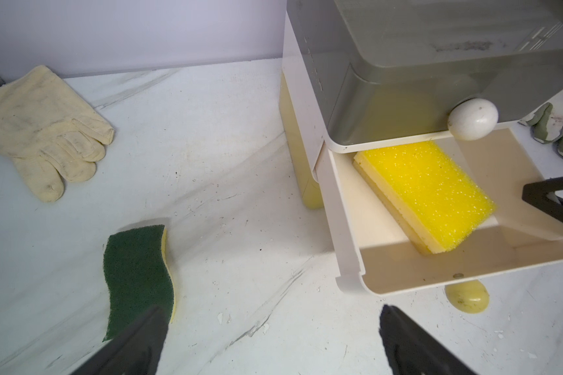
**Nudging the green scouring sponge located at column 137, row 276 so it sits nearer the image's vertical centre line means moving it which way, left or right?**
right

**If the green scouring sponge located at column 137, row 276 were pushed directly away from the yellow sponge located at column 432, row 198, would it move to the left or right in the image?**
left

**Suppose someone nudged the yellow sponge located at column 432, row 198 closer to the gripper. In the camera's view, would it shift right or left?**
left

